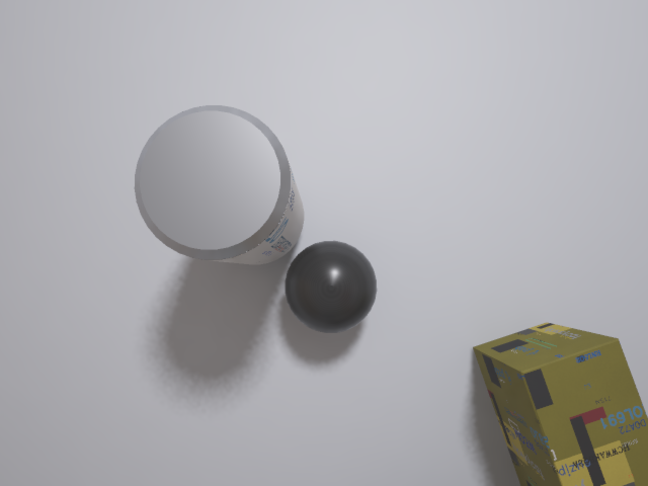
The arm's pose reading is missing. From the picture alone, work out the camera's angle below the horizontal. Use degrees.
86
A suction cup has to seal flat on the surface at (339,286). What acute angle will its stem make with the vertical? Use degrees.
9
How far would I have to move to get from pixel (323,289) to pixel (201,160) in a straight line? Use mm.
99
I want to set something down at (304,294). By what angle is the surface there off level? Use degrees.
35
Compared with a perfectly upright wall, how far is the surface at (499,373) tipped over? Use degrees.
0
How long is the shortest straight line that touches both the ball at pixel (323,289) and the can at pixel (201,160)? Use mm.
8
